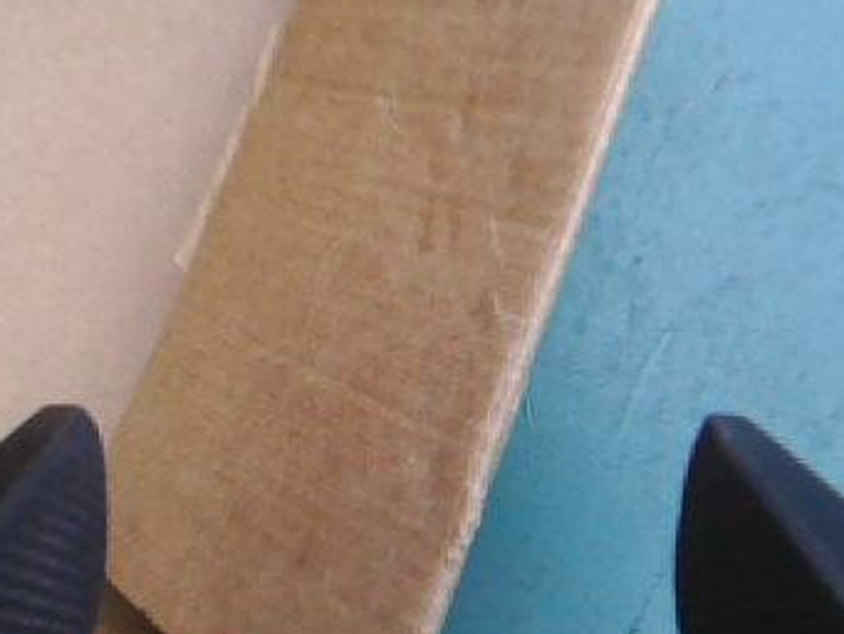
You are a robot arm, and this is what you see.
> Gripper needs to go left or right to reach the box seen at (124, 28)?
left
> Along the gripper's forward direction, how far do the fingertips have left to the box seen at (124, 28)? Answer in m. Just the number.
0.19
